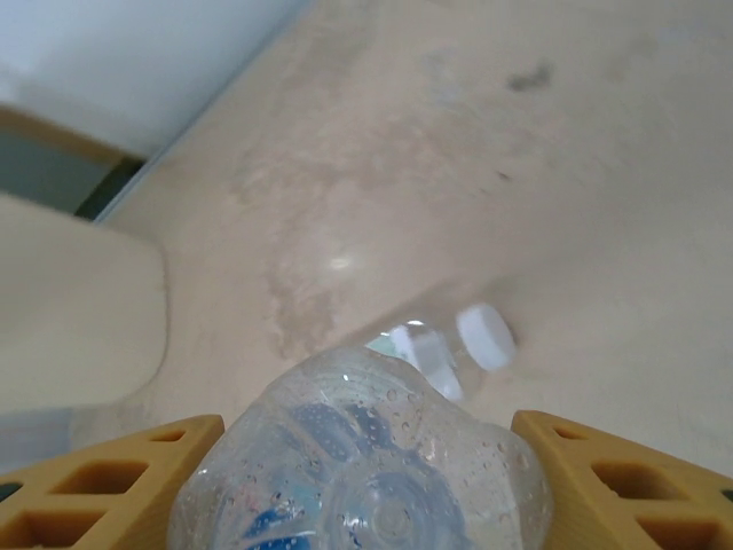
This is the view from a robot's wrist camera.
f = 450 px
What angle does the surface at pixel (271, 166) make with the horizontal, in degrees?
roughly 0°
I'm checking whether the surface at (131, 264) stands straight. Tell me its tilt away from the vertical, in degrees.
roughly 4°
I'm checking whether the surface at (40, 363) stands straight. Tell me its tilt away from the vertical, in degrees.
roughly 6°
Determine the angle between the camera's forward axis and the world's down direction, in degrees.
roughly 40°
